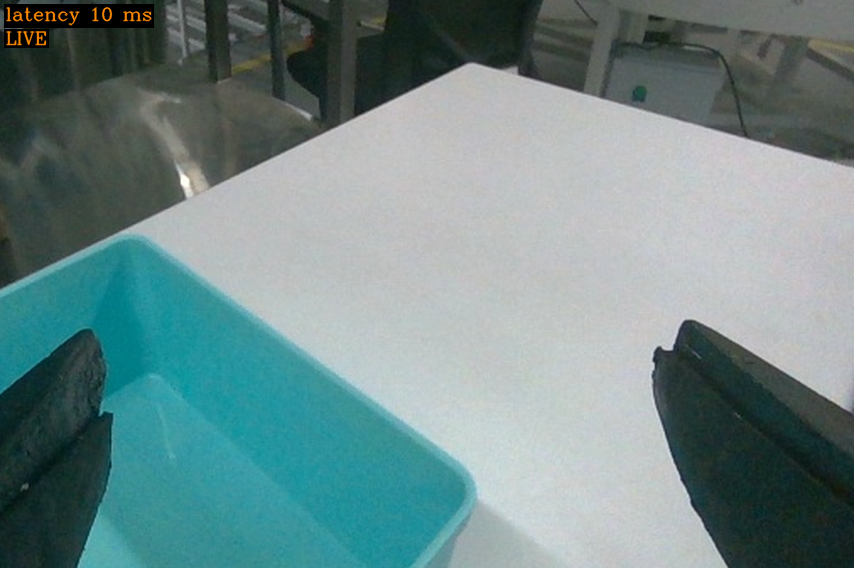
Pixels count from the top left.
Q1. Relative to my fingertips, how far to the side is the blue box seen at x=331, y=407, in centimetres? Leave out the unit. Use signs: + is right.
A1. -0.8

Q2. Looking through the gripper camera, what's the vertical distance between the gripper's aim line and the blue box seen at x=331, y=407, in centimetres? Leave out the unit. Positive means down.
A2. +16.2

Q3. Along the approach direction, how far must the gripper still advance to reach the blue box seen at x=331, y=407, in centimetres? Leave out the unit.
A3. 13.0

